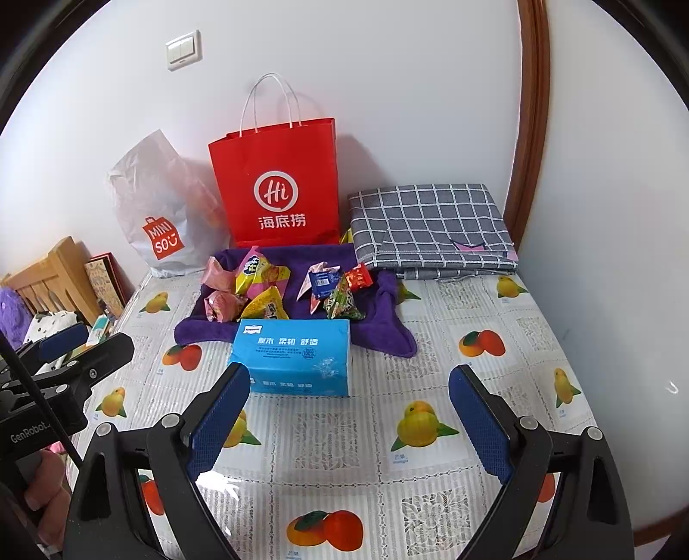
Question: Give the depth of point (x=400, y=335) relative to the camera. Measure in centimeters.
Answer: 37.2 cm

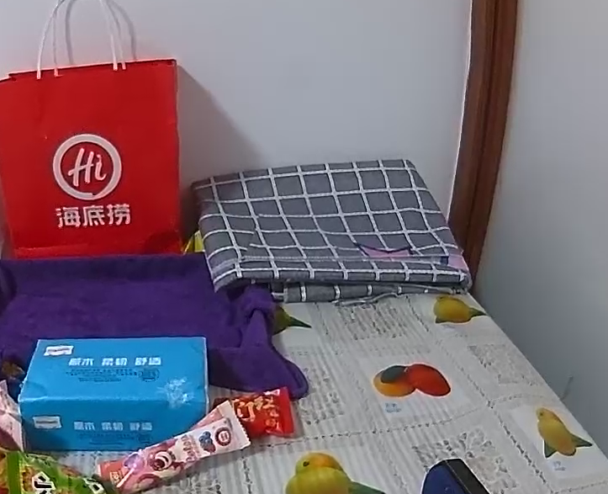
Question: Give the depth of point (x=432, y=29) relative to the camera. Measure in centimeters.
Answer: 73.9 cm

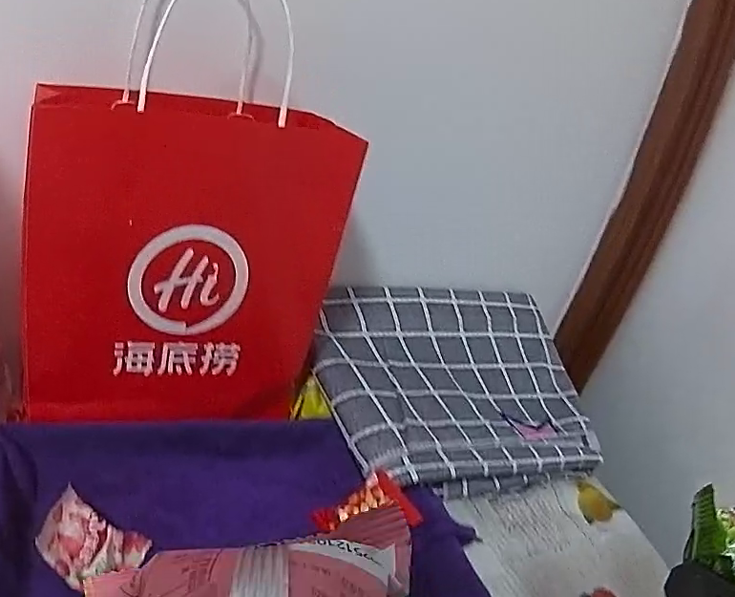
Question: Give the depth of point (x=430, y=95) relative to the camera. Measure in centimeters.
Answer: 54.8 cm

